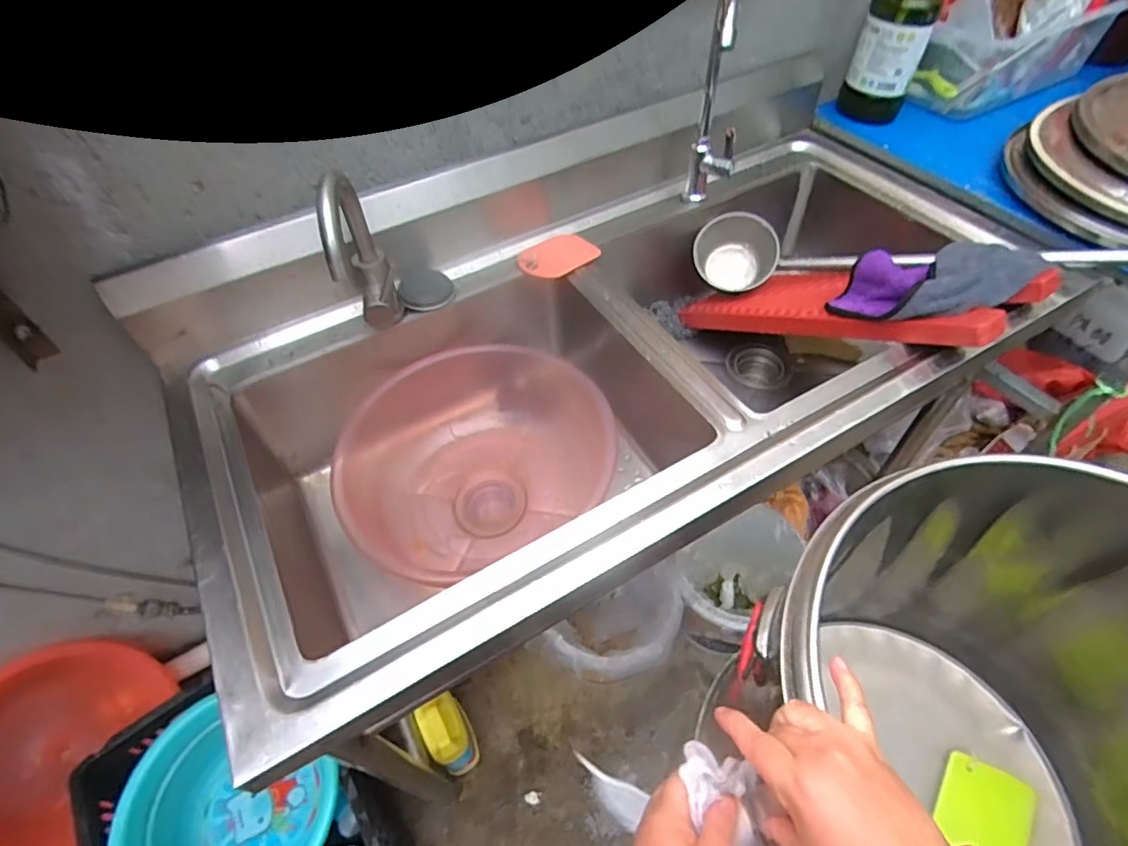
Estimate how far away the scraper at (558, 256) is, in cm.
89.1
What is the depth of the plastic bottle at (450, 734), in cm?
107.7
